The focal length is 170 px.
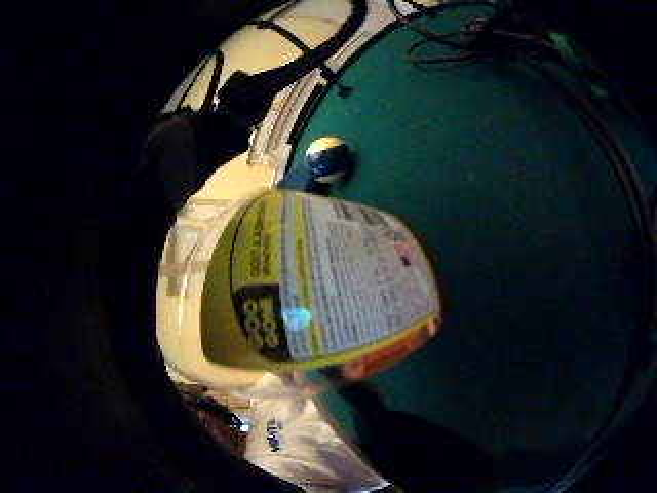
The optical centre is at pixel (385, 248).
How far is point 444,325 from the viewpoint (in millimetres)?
98

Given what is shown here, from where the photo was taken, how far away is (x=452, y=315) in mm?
95

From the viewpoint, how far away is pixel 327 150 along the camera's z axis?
0.161m
